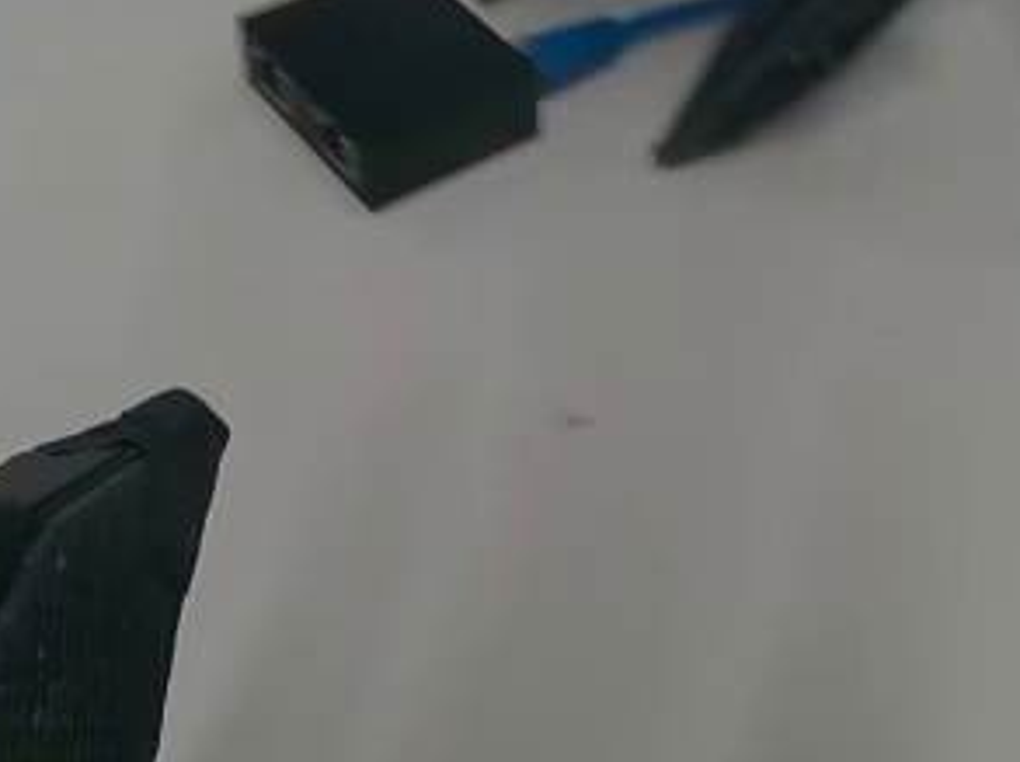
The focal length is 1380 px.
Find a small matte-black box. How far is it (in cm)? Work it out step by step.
Location: (377, 64)
Edges: (290, 122), (489, 31)
Apparent span = √((489 - 290)² + (122 - 31)²) = 219 px
Real span ≈ 4.5 cm
Distance from the camera = focal length · real span / apparent span = 1380 · 4.5 / 219 = 28.4 cm
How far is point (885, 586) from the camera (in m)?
0.22
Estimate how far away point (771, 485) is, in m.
0.23
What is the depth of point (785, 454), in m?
0.24
